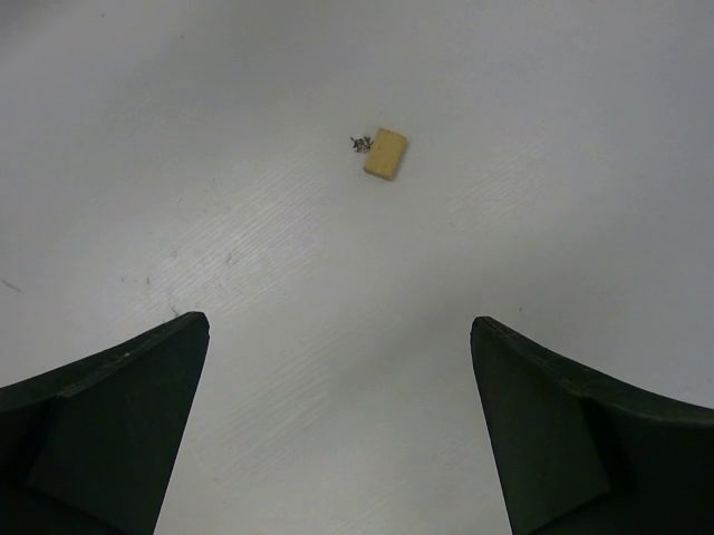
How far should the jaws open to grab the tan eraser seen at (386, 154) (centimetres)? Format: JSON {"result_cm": 2.4}
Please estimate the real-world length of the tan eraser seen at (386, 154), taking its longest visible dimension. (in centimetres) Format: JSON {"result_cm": 3.5}
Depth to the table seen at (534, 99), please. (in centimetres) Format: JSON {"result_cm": 32.6}
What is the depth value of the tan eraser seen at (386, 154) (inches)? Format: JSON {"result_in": 12.5}
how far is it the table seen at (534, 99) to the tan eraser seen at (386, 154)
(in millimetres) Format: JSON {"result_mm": 122}
